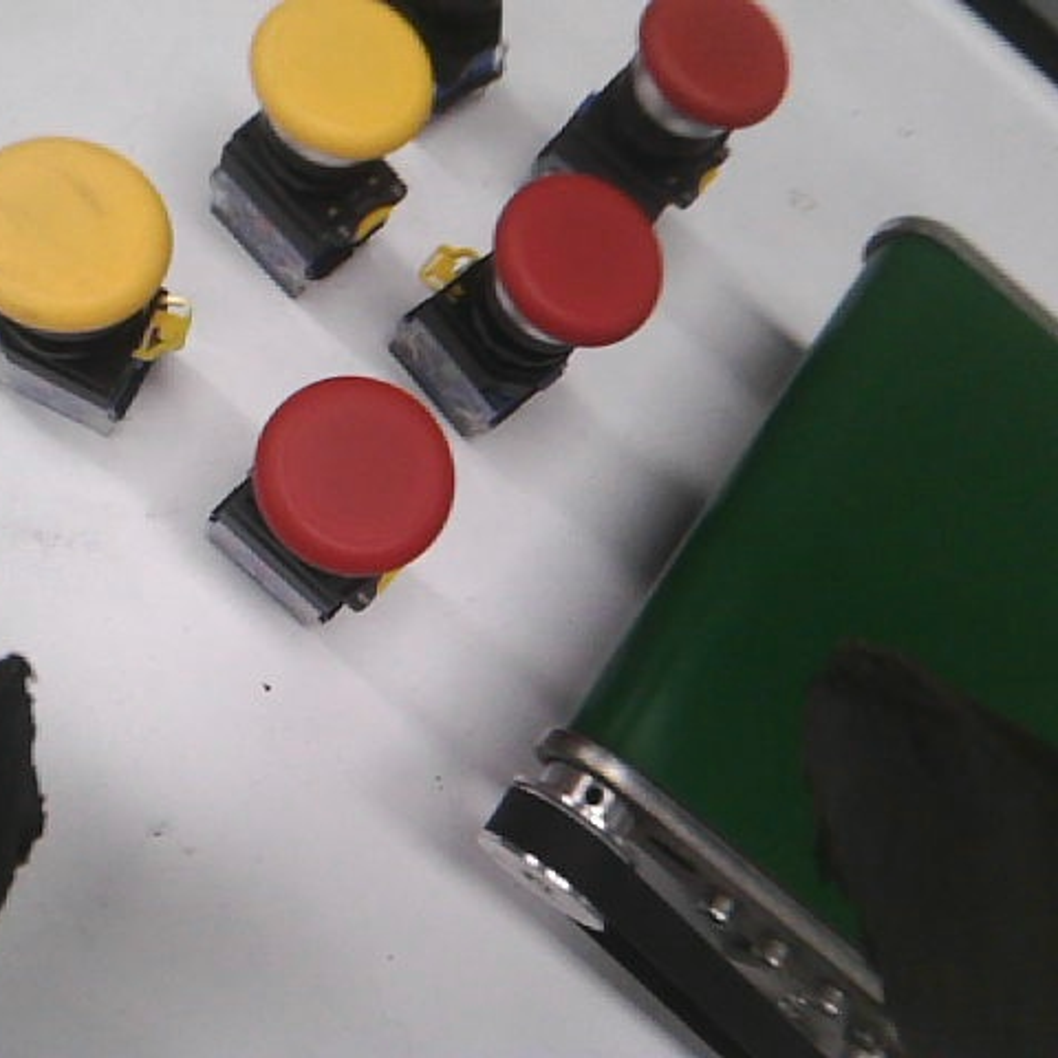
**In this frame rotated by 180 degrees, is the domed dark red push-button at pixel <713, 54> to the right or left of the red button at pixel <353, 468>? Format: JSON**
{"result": "left"}

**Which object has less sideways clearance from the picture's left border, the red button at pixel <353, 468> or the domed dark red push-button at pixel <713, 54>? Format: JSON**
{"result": "the red button"}

